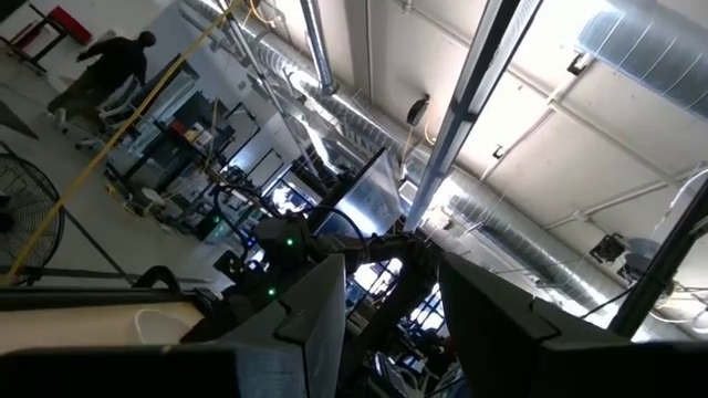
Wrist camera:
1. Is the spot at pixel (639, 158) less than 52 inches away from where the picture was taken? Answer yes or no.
No.
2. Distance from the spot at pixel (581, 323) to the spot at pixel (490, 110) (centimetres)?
About 336.7 centimetres.
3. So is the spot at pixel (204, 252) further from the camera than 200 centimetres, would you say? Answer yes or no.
Yes.
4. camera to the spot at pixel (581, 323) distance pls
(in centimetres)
About 6.4 centimetres.
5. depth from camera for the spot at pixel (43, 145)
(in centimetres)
About 359.0 centimetres.
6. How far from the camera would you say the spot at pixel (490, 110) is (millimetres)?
About 3124 millimetres.
